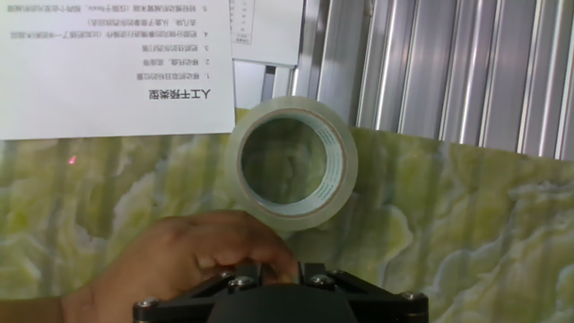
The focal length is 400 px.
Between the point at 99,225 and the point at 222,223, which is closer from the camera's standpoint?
the point at 222,223

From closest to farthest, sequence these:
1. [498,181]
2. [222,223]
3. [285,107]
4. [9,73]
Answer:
[222,223]
[285,107]
[9,73]
[498,181]

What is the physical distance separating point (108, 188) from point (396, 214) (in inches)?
9.89

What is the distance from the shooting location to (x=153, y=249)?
233mm

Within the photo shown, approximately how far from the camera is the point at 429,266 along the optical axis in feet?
1.216

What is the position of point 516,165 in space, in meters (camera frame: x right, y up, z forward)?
(0.211, -0.007, 0.379)

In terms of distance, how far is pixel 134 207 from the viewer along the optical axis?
34.2 centimetres

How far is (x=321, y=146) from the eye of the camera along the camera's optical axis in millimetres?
358

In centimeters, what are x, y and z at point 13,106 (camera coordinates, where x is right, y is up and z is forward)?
(-22.4, 4.2, 32.9)

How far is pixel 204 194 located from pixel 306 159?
9.3cm

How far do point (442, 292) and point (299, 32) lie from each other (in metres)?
0.268

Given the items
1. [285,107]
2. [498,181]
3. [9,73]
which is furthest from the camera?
[498,181]

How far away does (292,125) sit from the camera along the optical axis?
1.165ft

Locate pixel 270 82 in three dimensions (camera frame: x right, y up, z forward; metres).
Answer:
(-0.017, 0.065, 0.354)

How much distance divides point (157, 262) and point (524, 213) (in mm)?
330

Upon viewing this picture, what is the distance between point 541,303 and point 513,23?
0.264 meters

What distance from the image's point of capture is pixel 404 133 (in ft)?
1.208

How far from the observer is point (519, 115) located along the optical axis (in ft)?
1.248

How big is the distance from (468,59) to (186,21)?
0.255 meters

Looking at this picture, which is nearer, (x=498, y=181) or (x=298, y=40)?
(x=298, y=40)

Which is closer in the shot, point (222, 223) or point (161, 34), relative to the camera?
point (222, 223)

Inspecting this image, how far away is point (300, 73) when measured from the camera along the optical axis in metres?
0.357

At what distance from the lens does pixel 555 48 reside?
1.261ft
